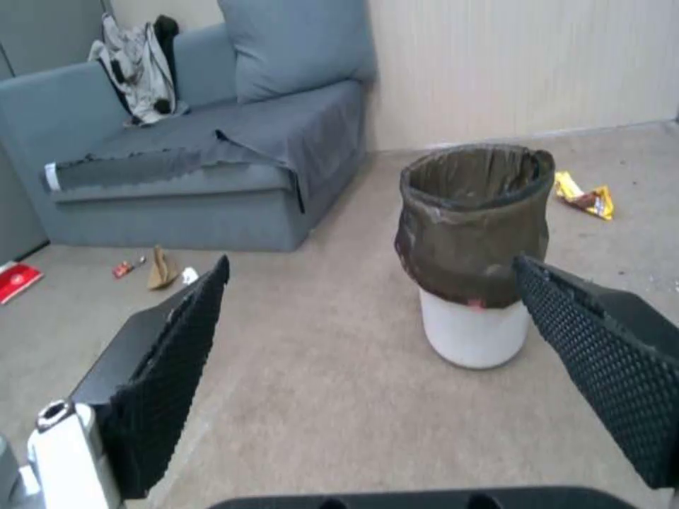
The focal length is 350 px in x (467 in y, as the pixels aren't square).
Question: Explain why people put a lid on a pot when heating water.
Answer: A lid traps heat and steam, so the water boils faster and uses less energy.

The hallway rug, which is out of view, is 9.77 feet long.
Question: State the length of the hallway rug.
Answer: The hallway rug is 9.77 feet long.

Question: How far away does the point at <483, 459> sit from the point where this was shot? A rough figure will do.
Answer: Roughly 0.52 meters.

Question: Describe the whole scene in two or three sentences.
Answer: A room with a pale floor holds a sofa with clothing draped over one end and a large cushion at the other. A bin with a dark liner stands on the floor, with wrappers and other small litter scattered around. Two dark gripper fingers reach into the view from the sides.

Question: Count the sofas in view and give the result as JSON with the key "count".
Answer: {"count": 1}

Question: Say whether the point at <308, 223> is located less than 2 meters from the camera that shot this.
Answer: Yes.

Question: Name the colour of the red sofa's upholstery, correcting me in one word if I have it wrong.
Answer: Blue

